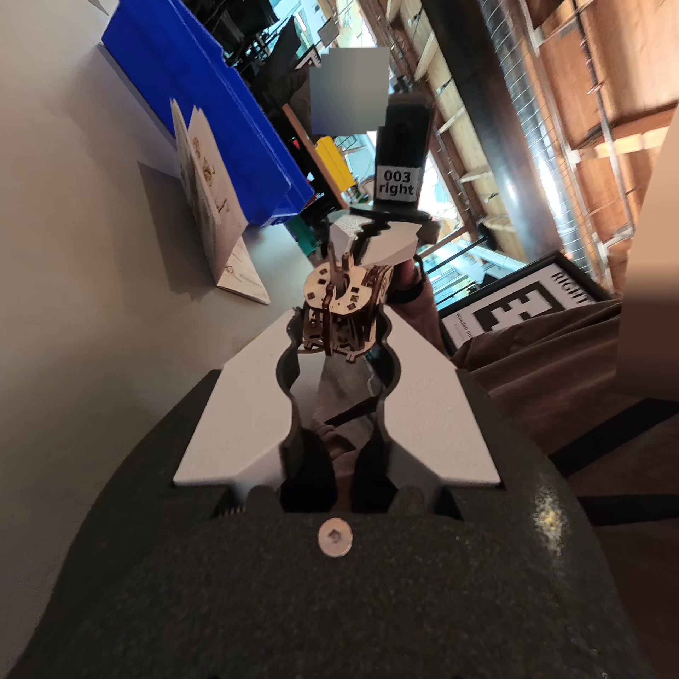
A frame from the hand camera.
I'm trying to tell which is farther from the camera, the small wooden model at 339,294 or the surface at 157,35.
the surface at 157,35
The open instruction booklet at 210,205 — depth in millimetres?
241 millimeters
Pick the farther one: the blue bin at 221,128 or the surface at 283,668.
the blue bin at 221,128
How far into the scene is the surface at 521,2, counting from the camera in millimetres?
2674 millimeters
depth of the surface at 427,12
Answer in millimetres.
3064 millimeters
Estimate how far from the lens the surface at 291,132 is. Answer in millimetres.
1669 millimeters
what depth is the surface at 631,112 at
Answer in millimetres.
2813 millimeters
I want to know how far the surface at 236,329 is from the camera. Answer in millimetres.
297 millimeters
